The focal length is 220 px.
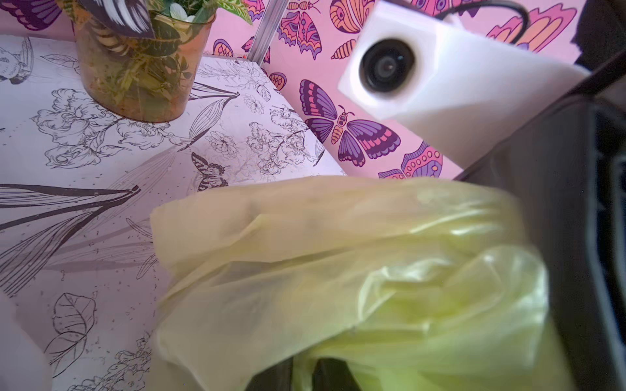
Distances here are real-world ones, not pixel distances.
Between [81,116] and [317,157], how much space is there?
446 mm

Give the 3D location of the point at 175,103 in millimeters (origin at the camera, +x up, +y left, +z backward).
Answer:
(138, 214, -369)

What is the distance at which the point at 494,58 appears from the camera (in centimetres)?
8.3

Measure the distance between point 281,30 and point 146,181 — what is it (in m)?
0.56

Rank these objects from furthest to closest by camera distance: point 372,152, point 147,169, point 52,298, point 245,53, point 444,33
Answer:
point 245,53, point 372,152, point 147,169, point 52,298, point 444,33

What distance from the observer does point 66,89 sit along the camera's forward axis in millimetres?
311

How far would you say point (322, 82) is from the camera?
0.62m

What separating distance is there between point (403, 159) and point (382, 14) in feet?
1.76

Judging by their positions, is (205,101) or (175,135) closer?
(175,135)

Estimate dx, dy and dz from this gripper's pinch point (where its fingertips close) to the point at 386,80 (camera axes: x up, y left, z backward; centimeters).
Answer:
(9.6, -3.7, -0.2)

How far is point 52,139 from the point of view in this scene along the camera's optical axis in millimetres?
269

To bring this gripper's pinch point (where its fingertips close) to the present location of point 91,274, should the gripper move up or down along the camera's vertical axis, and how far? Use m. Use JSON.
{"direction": "down", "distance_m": 0.030}

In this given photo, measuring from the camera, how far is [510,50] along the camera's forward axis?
0.08m

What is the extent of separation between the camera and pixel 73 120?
295mm

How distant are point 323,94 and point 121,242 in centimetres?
56.0

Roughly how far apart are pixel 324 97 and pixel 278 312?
0.63 meters

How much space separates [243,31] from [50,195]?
56.8 cm

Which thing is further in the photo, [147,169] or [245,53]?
[245,53]

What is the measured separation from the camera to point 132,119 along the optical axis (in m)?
0.34

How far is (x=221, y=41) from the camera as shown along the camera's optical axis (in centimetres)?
58.4

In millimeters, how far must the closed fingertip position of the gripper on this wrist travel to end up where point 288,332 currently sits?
25

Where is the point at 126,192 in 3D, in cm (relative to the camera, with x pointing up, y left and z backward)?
(-0.1, 22.9, -28.5)

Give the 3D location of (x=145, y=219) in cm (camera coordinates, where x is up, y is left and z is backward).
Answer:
(-3.3, 20.1, -28.2)

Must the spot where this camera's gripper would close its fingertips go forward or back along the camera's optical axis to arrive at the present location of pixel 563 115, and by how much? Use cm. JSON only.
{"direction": "back", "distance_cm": 2.6}

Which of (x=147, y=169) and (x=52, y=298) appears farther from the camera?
(x=147, y=169)

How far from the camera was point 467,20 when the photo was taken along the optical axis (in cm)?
41.8

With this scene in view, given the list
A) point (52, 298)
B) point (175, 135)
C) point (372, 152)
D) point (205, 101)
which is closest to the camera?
point (52, 298)
